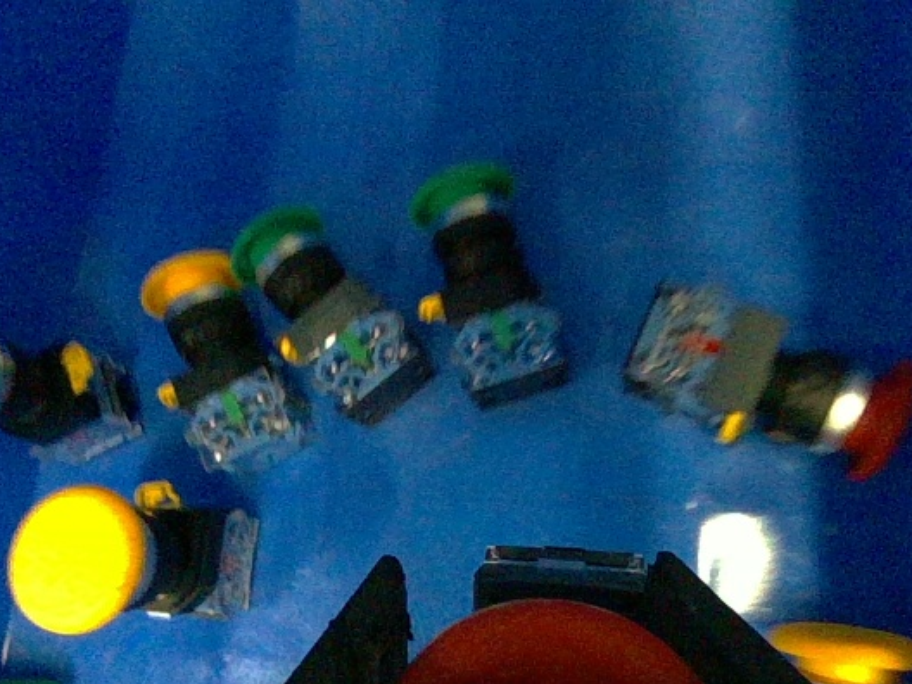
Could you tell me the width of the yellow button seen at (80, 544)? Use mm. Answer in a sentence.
To fit around the yellow button seen at (80, 544), the fingers should spread 38 mm.
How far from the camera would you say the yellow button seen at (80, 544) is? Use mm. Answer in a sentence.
The scene depth at the yellow button seen at (80, 544) is 171 mm.
